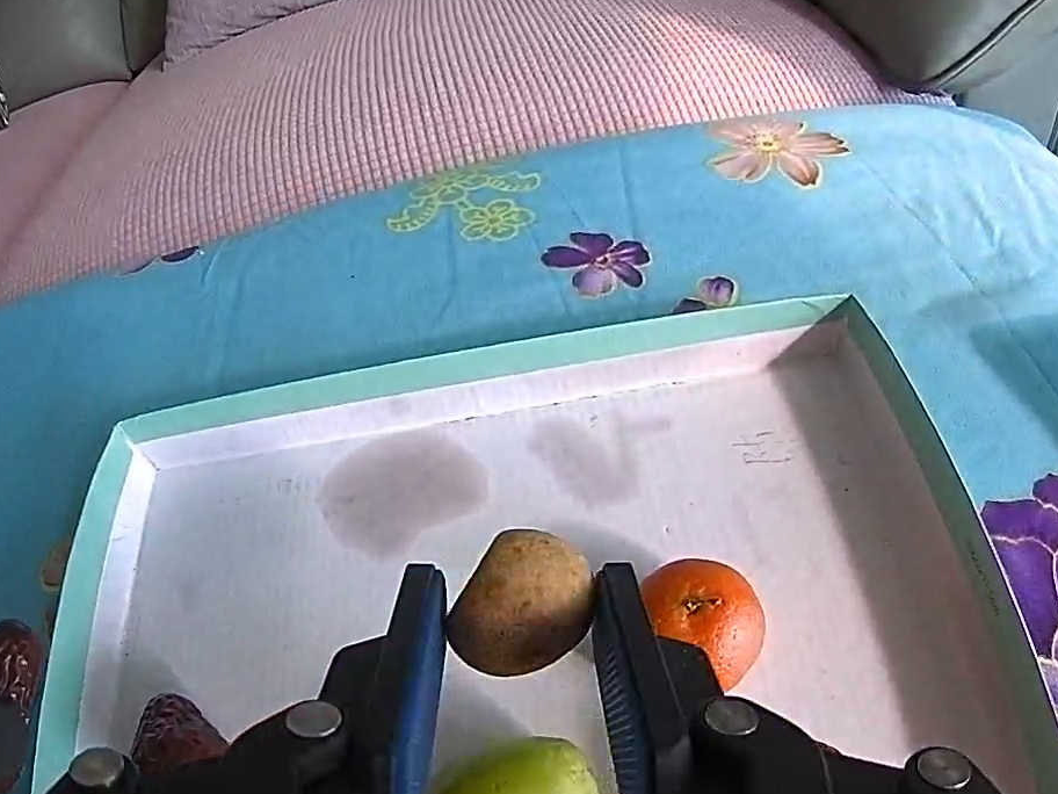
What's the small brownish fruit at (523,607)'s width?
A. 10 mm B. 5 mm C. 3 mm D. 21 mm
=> D.
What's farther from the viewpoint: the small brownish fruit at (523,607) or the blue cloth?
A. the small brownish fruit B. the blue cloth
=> B.
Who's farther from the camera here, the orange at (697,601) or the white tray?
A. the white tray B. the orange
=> A.
